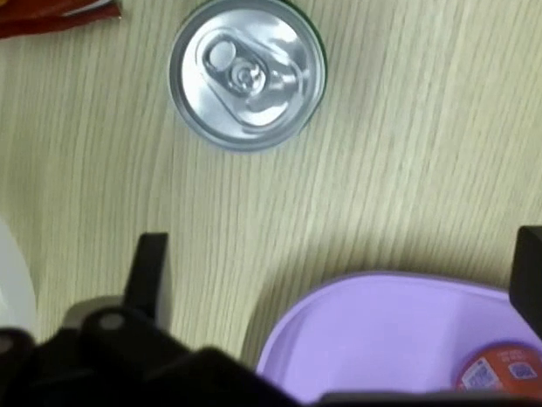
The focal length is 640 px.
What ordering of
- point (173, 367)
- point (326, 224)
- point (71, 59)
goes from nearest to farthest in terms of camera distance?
point (173, 367)
point (71, 59)
point (326, 224)

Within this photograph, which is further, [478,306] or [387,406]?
[478,306]

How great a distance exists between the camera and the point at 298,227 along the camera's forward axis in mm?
348

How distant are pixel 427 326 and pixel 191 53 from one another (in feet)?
0.73

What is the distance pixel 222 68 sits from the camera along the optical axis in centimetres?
21.7

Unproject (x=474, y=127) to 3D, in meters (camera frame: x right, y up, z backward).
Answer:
(0.103, 0.039, -0.335)

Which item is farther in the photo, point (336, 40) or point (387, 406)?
point (336, 40)

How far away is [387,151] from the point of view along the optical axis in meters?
0.34

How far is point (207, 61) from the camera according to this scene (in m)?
0.22

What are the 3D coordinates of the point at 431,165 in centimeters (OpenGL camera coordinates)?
(8.3, 2.0, -34.0)

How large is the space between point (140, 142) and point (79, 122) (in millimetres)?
34

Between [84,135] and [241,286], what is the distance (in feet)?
0.39

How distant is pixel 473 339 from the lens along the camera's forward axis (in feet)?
1.21

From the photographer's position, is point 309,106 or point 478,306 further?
point 478,306

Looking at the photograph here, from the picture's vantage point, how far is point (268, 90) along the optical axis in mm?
220

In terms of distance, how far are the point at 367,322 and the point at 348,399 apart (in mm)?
269

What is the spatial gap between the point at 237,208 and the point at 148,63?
0.09 metres

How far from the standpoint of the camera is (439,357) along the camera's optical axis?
14.65 inches

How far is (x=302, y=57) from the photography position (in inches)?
8.55

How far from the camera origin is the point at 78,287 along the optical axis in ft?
1.17

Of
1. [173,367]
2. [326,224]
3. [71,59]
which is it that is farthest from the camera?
[326,224]

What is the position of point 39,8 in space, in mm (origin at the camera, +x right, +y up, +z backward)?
(-105, 89, -282)

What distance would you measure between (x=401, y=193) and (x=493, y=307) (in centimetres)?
8.5
